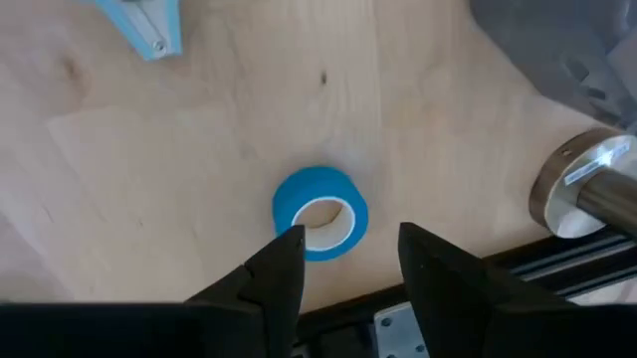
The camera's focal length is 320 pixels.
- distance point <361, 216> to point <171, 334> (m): 0.183
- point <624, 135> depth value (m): 0.245
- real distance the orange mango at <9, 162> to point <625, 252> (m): no orange mango visible
